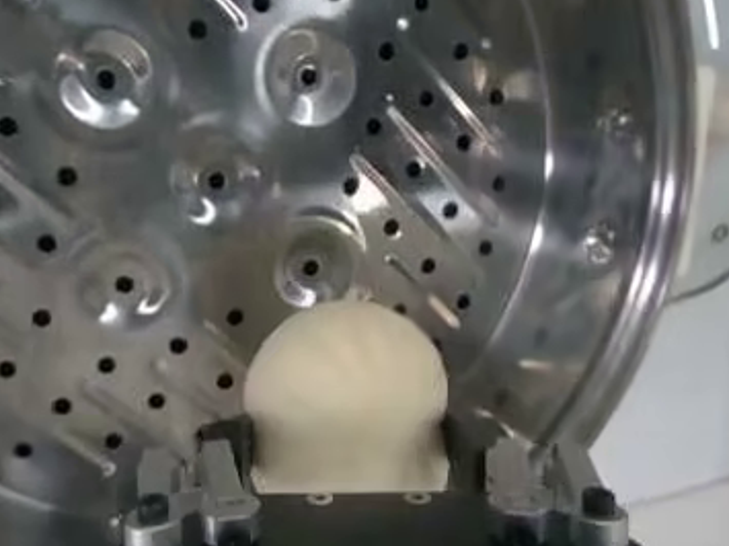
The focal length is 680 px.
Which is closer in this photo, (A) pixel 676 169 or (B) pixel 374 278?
(A) pixel 676 169

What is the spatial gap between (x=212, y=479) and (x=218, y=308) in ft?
0.34

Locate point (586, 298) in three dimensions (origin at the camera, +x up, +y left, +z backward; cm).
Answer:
(-1.0, -8.5, -26.7)

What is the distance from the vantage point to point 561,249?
281 millimetres

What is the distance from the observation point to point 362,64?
25.5cm

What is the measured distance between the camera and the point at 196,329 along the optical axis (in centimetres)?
26.1

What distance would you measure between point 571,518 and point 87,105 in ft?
0.63

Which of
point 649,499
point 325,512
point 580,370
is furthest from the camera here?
point 649,499

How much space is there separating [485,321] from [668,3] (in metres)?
0.14

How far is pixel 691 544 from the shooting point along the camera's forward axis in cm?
52.8

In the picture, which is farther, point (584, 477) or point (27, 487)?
point (27, 487)

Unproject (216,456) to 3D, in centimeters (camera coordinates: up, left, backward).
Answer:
(-5.0, 4.1, -18.2)

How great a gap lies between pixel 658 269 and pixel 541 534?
0.13 m

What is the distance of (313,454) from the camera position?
22.3cm

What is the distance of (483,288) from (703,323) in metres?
0.35

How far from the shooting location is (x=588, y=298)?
0.874ft

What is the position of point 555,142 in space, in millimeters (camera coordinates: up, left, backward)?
(52, -75, -274)

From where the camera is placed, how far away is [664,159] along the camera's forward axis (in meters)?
0.24

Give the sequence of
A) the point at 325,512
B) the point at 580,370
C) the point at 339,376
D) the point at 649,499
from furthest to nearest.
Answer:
the point at 649,499 > the point at 580,370 > the point at 339,376 > the point at 325,512

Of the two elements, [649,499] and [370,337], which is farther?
[649,499]

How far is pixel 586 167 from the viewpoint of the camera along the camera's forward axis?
268 mm

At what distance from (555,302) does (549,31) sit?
0.10 m

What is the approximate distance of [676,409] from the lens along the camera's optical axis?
1.888ft
